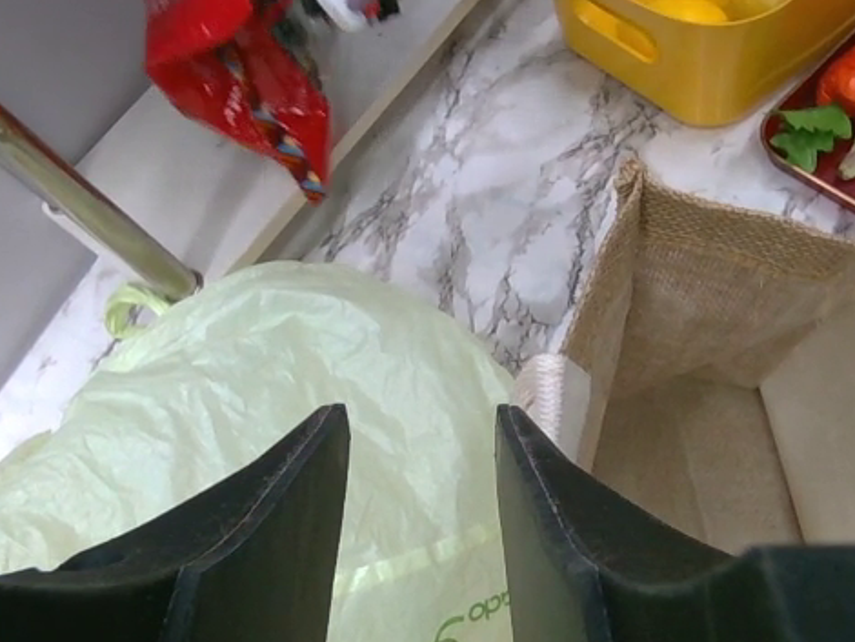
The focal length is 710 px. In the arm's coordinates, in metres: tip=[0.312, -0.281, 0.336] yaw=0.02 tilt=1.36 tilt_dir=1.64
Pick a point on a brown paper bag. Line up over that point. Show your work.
Brown paper bag: pixel (799, 382)
Where the gripper would land: (563, 600)
Gap right in the image ≈ 0.146 m
Gap up in the image ≈ 0.107 m
Image right, in the arm's axes = (cos(yaw), sin(yaw)) = (cos(0.02), sin(0.02)) = (1.000, 0.020)
Image up, in the arm's axes = (-sin(yaw), cos(yaw)) = (-0.020, 1.000)
Move = gap right × image right + gap up × image up = 0.146 × (1.000, 0.020) + 0.107 × (-0.020, 1.000) = (0.144, 0.110) m
New position = tip + move = (0.312, -0.281) + (0.144, 0.110) = (0.456, -0.171) m
Length of the move = √(0.144² + 0.110²) = 0.181 m
Lined up already (within 0.02 m)? 0.181 ≥ 0.02, so no
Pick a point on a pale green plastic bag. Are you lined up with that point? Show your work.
Pale green plastic bag: pixel (282, 341)
Where the gripper would land: (563, 600)
Gap right in the image ≈ -0.126 m
Gap up in the image ≈ 0.120 m
Image right, in the arm's axes = (cos(yaw), sin(yaw)) = (cos(0.02), sin(0.02)) = (1.000, 0.020)
Image up, in the arm's axes = (-sin(yaw), cos(yaw)) = (-0.020, 1.000)
Move = gap right × image right + gap up × image up = -0.126 × (1.000, 0.020) + 0.120 × (-0.020, 1.000) = (-0.128, 0.117) m
New position = tip + move = (0.312, -0.281) + (-0.128, 0.117) = (0.184, -0.164) m
Length of the move = √((-0.128)² + 0.117²) = 0.173 m
Lined up (within 0.02 m)? 0.173 ≥ 0.02, so no
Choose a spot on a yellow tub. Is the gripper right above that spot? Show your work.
Yellow tub: pixel (706, 73)
Where the gripper would land: (563, 600)
Gap right in the image ≈ 0.127 m
Gap up in the image ≈ 0.315 m
Image right, in the arm's axes = (cos(yaw), sin(yaw)) = (cos(0.02), sin(0.02)) = (1.000, 0.020)
Image up, in the arm's axes = (-sin(yaw), cos(yaw)) = (-0.020, 1.000)
Move = gap right × image right + gap up × image up = 0.127 × (1.000, 0.020) + 0.315 × (-0.020, 1.000) = (0.121, 0.318) m
New position = tip + move = (0.312, -0.281) + (0.121, 0.318) = (0.433, 0.037) m
Length of the move = √(0.121² + 0.318²) = 0.340 m
Lined up (within 0.02 m)? 0.340 ≥ 0.02, so no
